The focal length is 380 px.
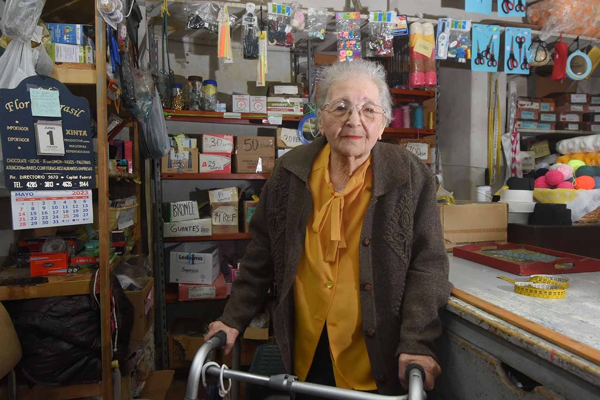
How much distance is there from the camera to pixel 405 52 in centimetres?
326

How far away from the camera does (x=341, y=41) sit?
2.76 metres

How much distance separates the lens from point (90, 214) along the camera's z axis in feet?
5.67

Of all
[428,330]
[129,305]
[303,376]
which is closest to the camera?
[428,330]

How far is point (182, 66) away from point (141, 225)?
1.40 metres

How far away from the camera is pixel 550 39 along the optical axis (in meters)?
3.35

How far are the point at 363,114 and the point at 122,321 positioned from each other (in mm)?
1514

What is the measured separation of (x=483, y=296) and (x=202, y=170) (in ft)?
7.39

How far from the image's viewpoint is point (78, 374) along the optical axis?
66.9 inches

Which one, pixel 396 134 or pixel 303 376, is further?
pixel 396 134

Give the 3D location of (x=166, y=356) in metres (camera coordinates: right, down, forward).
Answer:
(-1.00, 1.17, 2.88)

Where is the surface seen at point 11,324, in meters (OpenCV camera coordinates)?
(-1.18, 0.51, 1.58)

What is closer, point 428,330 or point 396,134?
point 428,330

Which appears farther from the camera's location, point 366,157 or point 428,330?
point 366,157

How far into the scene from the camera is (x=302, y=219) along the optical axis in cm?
130

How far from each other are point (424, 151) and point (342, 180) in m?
2.14

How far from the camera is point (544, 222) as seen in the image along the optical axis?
1.83m

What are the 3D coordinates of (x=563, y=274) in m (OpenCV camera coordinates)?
(0.92, 0.26, 1.34)

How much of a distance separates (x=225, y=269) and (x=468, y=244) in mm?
1994

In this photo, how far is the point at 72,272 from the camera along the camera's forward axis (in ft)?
5.83

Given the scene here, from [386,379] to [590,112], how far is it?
13.2 feet

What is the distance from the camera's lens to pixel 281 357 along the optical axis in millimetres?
1484

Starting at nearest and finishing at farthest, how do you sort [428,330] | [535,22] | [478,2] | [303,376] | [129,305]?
[428,330] < [303,376] < [129,305] < [478,2] < [535,22]
